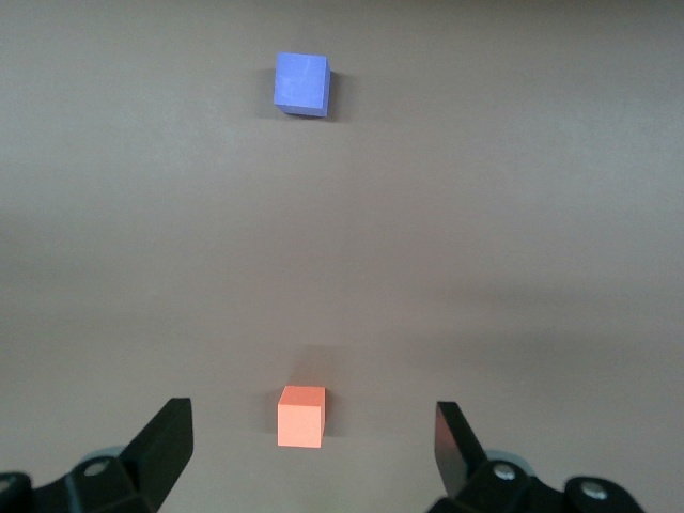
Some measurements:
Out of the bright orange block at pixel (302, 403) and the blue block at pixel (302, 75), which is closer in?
the blue block

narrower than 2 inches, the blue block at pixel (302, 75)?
no

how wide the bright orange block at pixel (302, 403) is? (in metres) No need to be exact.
0.06 metres

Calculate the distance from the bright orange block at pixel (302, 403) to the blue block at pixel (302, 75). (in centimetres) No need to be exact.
43 centimetres

